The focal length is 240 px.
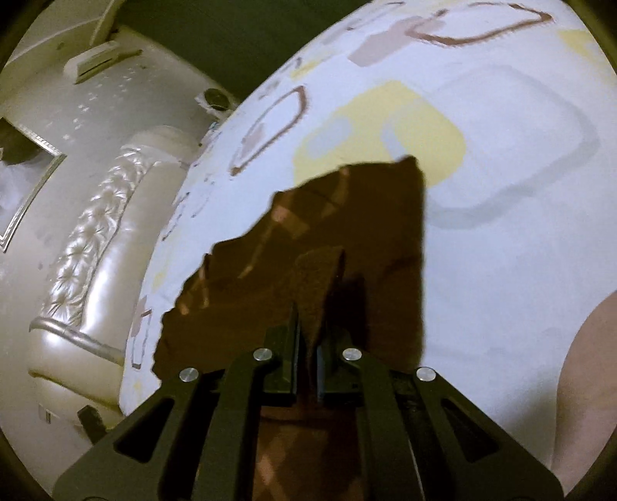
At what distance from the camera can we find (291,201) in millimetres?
229

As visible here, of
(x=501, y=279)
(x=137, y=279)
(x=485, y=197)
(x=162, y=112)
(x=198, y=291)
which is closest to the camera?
(x=501, y=279)

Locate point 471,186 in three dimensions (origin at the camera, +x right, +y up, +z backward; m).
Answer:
(0.098, 0.039, -0.115)

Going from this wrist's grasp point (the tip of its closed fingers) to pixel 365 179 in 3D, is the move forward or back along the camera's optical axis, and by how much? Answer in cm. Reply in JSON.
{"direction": "forward", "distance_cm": 3.8}

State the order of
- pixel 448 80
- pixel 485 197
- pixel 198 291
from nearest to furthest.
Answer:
pixel 485 197 < pixel 448 80 < pixel 198 291

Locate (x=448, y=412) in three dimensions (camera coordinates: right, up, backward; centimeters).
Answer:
(4.2, -4.9, -5.0)

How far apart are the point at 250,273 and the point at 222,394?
171 mm

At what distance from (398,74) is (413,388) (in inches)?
12.05

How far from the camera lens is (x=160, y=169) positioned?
4.012 ft

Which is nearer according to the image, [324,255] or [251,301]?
[324,255]

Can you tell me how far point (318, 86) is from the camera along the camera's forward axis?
1.215ft

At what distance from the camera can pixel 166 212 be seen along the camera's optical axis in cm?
113.9

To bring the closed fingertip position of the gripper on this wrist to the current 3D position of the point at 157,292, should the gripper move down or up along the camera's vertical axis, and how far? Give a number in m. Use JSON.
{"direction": "down", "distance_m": 0.088}

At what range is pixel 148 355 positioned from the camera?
45.6cm

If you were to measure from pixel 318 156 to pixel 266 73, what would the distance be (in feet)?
8.72

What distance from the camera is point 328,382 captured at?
0.07 metres

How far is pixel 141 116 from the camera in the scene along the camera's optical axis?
1.49m

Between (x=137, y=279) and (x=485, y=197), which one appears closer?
(x=485, y=197)

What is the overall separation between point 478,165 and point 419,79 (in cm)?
14.4

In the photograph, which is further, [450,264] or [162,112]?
[162,112]

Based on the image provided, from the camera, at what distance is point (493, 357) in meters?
0.07

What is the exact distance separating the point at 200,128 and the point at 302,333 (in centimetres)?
244.4

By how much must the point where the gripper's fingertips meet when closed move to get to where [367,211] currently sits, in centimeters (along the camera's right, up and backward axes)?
(3.7, 6.2, -2.4)

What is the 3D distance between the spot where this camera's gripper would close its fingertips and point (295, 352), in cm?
4.5

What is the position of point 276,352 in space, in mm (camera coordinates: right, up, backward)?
(-12, -38, -83)

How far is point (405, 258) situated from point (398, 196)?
0.04m

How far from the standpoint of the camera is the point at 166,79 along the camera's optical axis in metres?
1.82
